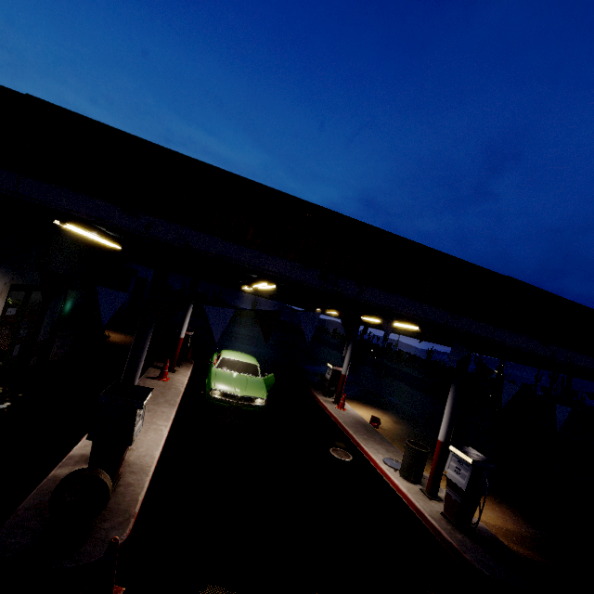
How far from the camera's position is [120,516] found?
4.29 meters

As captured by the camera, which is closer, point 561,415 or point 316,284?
point 316,284

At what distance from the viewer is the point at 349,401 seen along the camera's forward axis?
1540 cm

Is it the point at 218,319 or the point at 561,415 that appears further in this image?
the point at 561,415

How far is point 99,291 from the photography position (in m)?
2.86

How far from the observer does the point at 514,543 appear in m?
6.71

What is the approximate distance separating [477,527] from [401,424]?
692 centimetres

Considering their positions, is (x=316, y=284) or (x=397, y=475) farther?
(x=397, y=475)

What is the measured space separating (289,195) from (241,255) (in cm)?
74

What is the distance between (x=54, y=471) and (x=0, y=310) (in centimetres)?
463

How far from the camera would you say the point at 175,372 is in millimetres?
11625

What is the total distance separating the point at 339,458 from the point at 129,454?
5.48 metres

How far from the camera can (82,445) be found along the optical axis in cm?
563

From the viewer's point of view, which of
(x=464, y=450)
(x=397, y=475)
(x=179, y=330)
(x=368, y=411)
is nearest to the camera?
(x=464, y=450)

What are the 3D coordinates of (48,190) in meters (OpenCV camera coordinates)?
(-2.06, -0.88, 2.46)

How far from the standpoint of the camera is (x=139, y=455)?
230 inches

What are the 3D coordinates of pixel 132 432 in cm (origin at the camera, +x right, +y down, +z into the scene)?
(-256, 210, 461)

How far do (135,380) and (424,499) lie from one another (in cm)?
712

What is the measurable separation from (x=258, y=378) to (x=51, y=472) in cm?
675

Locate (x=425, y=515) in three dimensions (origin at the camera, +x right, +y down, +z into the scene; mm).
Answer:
(2834, 4818, 6547)

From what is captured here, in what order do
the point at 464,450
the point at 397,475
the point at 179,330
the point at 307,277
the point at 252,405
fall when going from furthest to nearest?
1. the point at 179,330
2. the point at 252,405
3. the point at 397,475
4. the point at 464,450
5. the point at 307,277

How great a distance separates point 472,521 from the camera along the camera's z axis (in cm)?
679

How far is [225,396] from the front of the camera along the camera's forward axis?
30.2 feet
